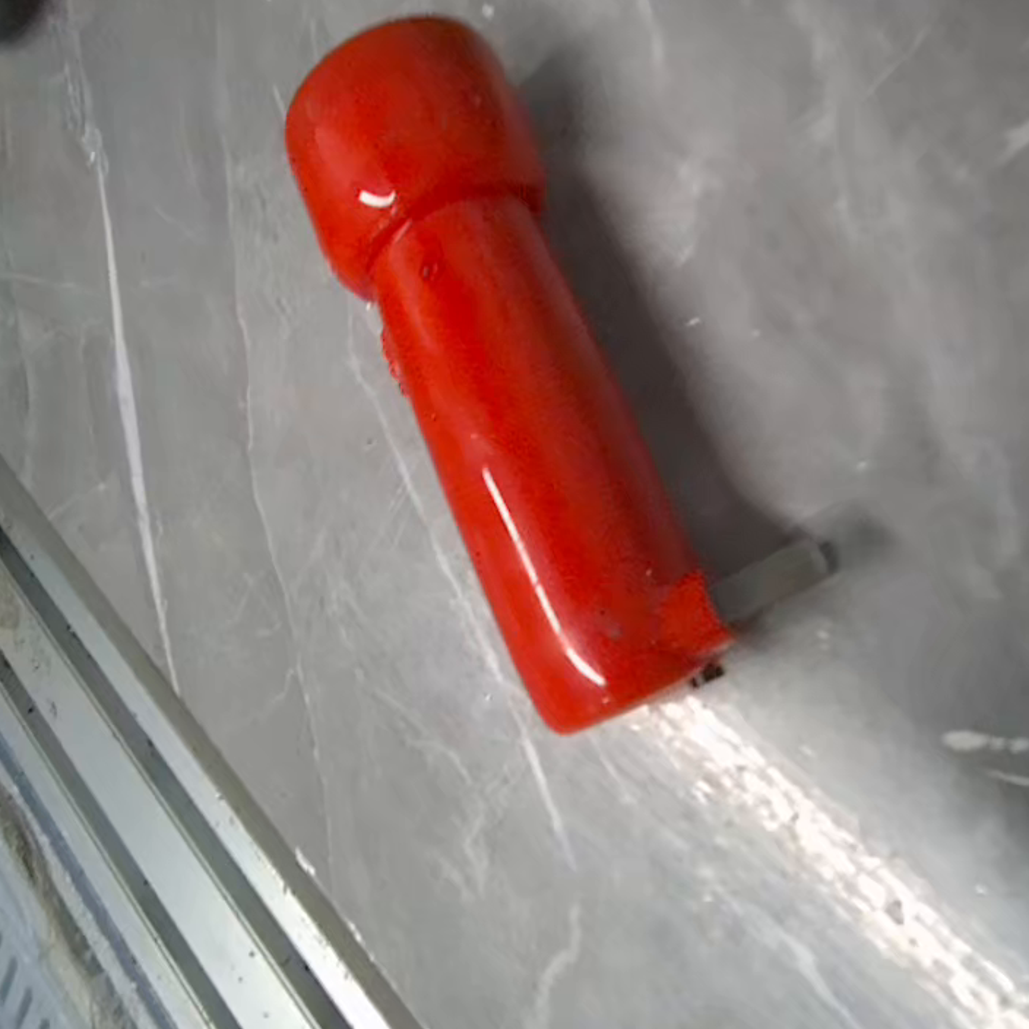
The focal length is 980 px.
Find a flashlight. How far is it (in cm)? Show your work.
Position in the image: (512, 383)
Endpoints: (355, 36), (659, 696)
Span in pixels = √((659 - 355)² + (696 - 36)²) = 727 px
True span ≈ 11.6 cm
Depth = focal length × true span / span in pixels = 980 × 11.6 / 727 = 15.6 cm
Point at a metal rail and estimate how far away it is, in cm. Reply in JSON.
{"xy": [224, 899], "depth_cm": 25.5}
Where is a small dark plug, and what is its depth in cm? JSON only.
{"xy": [779, 573], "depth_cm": 17.1}
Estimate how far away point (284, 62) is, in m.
0.246
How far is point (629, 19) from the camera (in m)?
0.190
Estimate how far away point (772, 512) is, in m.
0.173
